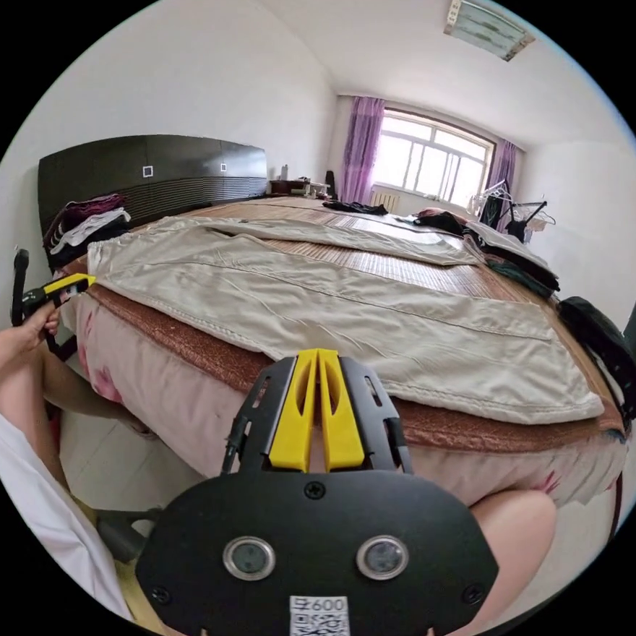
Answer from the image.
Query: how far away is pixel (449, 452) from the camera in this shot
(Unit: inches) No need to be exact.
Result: The z-distance from the camera to pixel (449, 452) is 4 inches.
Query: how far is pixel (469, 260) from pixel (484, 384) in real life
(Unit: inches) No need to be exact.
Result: Taking depth into account, pixel (484, 384) and pixel (469, 260) are 22 inches apart.
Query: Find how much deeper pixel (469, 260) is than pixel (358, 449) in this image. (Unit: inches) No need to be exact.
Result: Behind pixel (358, 449), at a greater camera distance, sits pixel (469, 260), by 19 inches.
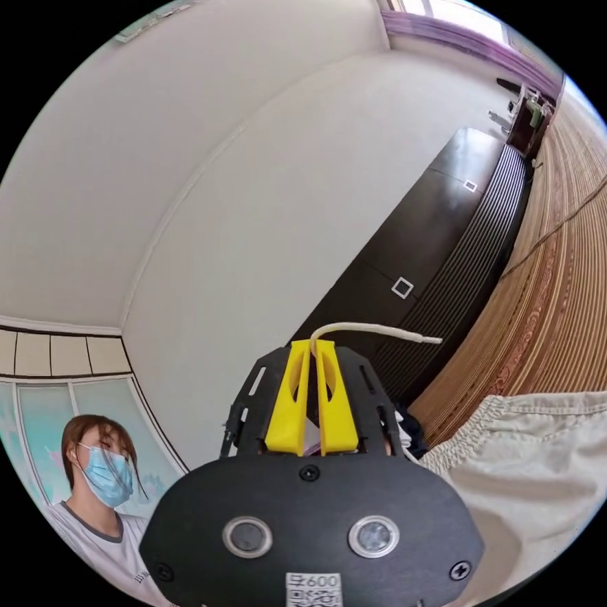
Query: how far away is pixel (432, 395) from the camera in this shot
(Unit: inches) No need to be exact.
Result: The z-distance from the camera to pixel (432, 395) is 22 inches.
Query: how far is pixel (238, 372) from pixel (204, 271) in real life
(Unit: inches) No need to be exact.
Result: Taking depth into account, pixel (204, 271) and pixel (238, 372) are 30 inches apart.
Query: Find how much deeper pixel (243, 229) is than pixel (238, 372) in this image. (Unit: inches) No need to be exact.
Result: Behind pixel (238, 372), at a greater camera distance, sits pixel (243, 229), by 6 inches.
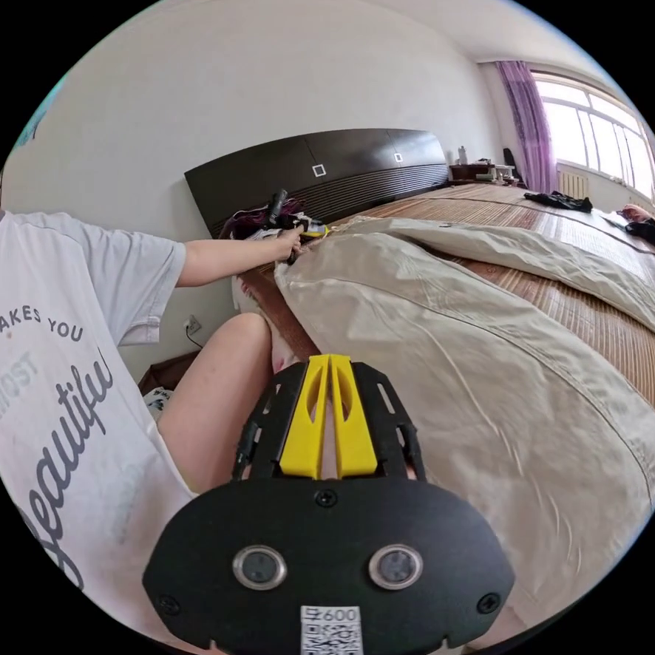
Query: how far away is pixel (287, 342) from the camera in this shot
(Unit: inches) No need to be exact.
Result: The z-distance from the camera to pixel (287, 342) is 13 inches.
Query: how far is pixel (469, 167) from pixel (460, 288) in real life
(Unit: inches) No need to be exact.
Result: Taking depth into account, pixel (460, 288) and pixel (469, 167) are 87 inches apart.
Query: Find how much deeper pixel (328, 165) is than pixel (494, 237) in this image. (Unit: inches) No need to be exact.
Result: Behind pixel (494, 237), at a greater camera distance, sits pixel (328, 165), by 30 inches.
